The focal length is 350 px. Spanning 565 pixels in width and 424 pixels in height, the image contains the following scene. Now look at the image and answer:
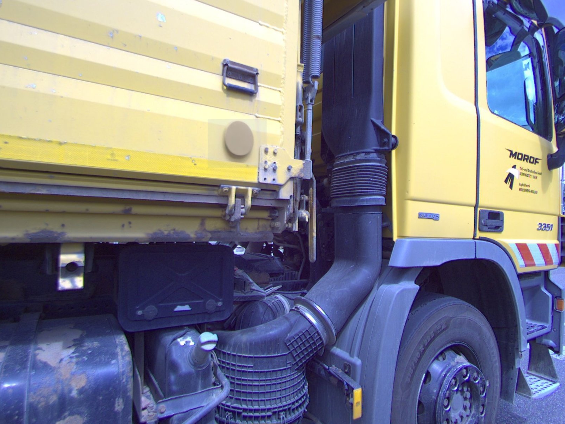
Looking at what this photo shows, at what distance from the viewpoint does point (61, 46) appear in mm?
1158

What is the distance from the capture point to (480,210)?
1.92 meters

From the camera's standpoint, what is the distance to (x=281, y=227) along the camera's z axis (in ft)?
9.03

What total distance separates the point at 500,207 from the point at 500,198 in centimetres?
7

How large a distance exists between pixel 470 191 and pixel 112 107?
178 centimetres

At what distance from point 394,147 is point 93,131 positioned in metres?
1.31

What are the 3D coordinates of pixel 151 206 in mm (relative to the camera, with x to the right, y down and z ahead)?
(-400, -15, 1051)

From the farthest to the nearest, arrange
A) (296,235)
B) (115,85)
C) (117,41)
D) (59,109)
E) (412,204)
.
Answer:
(296,235) → (412,204) → (115,85) → (59,109) → (117,41)

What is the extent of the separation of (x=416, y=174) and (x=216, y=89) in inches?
39.9

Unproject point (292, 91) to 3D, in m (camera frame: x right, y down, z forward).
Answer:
(0.04, -0.43, 1.29)

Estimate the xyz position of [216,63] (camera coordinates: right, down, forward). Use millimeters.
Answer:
(-201, -436, 1062)

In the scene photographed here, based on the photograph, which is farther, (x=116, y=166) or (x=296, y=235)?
(x=296, y=235)

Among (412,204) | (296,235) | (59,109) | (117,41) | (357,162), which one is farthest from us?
(296,235)

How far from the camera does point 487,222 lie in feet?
6.46

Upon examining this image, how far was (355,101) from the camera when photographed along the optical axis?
1.72 meters

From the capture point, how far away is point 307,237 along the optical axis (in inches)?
88.0

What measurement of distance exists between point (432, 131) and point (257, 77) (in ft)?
3.18

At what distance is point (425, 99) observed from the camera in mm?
1608

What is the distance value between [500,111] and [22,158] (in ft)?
7.50

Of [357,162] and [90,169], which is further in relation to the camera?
[357,162]

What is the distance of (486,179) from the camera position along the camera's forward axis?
6.52 ft

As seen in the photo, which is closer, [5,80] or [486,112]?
[5,80]

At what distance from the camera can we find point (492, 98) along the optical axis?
1.87m
